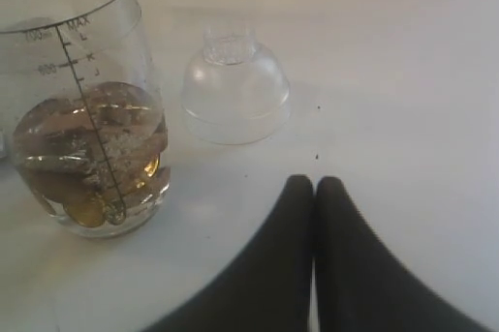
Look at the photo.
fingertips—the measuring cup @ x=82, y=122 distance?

0.166 m.

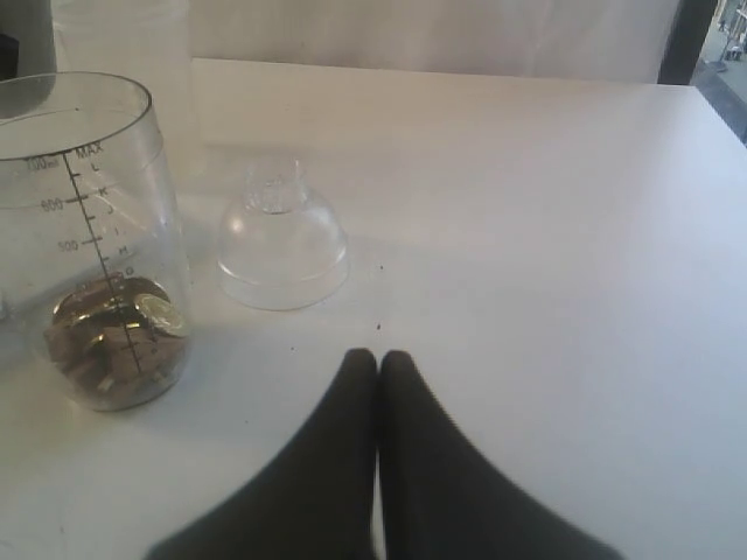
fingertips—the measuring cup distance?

0.170 m.

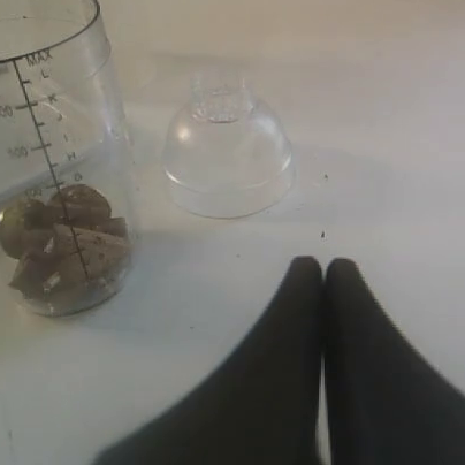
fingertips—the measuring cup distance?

0.170 m.

